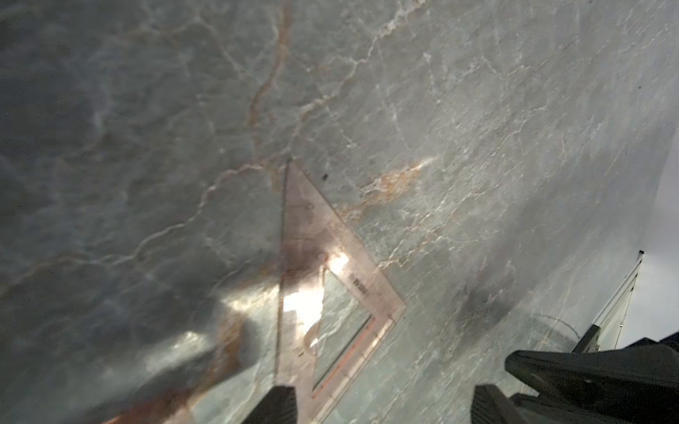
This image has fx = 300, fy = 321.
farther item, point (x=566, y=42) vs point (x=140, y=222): point (x=566, y=42)
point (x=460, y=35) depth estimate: 12.0 cm
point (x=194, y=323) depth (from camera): 9.3 cm
